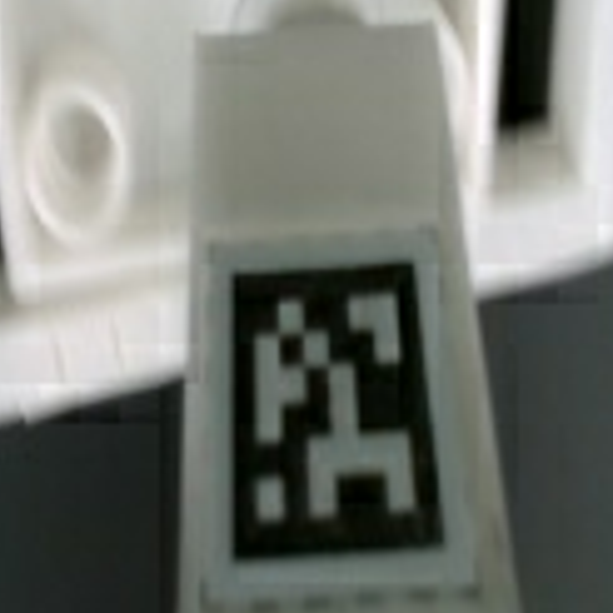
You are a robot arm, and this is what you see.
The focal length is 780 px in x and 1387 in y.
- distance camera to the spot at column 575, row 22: 282 mm
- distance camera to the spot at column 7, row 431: 288 mm
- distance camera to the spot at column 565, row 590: 350 mm
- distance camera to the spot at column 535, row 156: 287 mm
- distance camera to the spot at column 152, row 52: 259 mm
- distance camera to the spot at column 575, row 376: 322 mm
